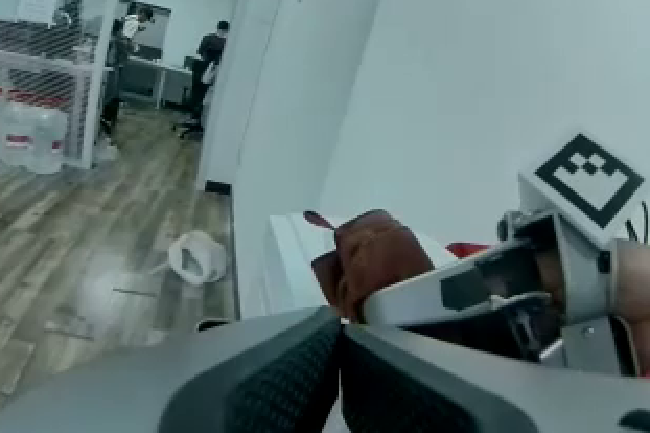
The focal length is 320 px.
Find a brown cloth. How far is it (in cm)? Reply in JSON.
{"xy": [375, 254], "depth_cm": 20.2}
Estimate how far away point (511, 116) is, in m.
0.734
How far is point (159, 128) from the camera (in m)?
3.781
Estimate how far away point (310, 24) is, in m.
1.031
